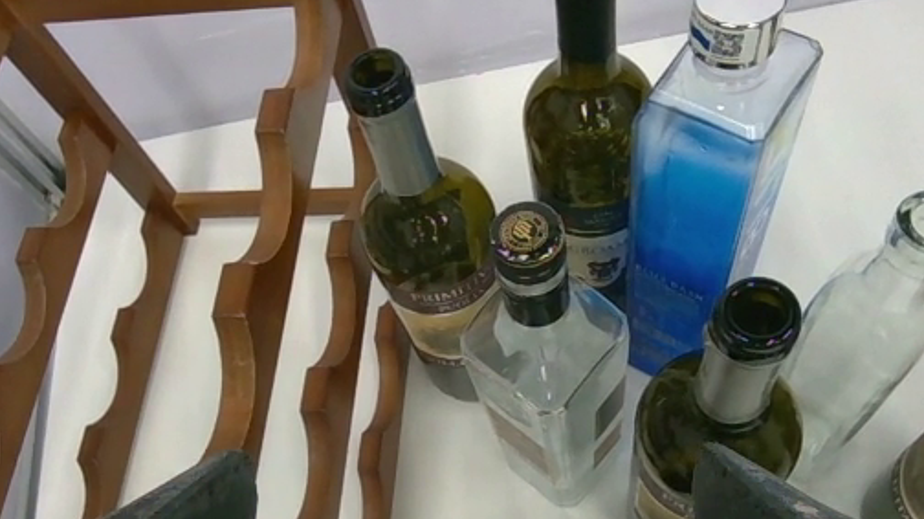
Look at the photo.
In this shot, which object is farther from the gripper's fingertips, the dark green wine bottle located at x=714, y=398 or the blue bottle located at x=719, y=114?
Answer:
blue bottle
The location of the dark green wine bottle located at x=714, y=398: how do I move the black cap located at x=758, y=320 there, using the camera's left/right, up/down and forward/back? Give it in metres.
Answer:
0.002 left; 0.028 down; 0.042 forward
